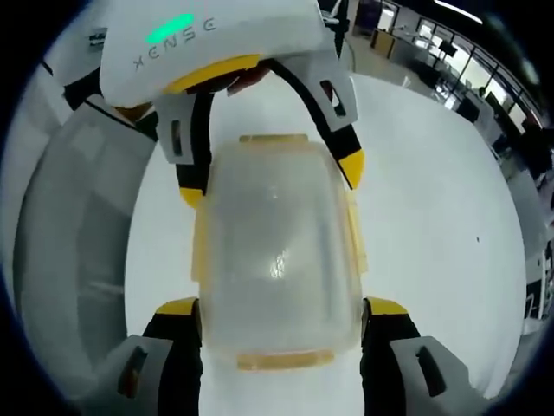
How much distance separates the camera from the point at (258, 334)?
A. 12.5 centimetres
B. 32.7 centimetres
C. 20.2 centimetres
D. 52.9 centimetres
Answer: A. 12.5 centimetres
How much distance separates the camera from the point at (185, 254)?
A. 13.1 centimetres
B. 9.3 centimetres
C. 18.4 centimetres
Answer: C. 18.4 centimetres
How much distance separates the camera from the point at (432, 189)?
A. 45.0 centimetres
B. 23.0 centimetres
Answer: B. 23.0 centimetres
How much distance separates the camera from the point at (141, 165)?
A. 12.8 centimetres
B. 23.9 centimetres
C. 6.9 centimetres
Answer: B. 23.9 centimetres
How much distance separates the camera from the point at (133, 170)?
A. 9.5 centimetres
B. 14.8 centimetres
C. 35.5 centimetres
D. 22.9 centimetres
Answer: D. 22.9 centimetres
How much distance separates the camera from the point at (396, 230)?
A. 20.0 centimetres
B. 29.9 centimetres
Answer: A. 20.0 centimetres
